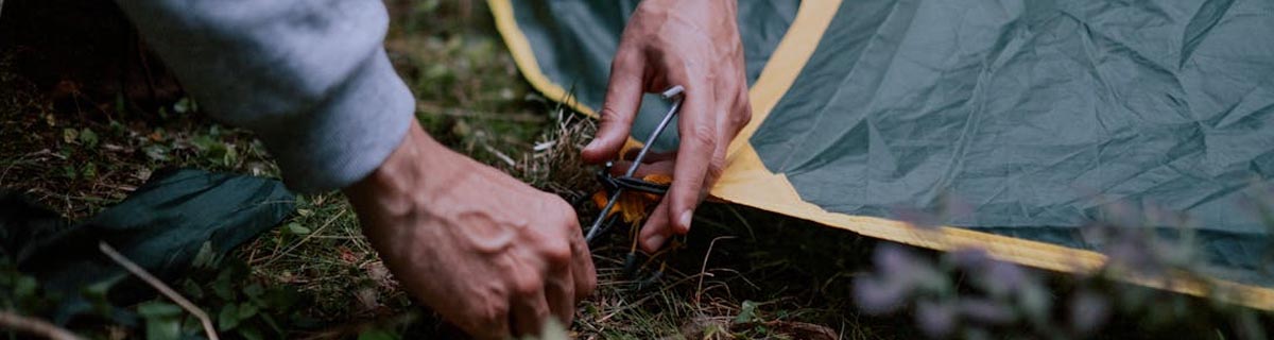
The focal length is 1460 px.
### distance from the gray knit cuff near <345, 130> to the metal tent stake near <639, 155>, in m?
About 0.282 metres.

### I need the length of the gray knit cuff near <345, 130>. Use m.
About 0.082 metres.

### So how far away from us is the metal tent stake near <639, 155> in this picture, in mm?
About 1007 millimetres.

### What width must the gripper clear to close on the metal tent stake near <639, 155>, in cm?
About 0.6 centimetres.

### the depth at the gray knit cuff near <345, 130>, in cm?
About 77.3 centimetres.

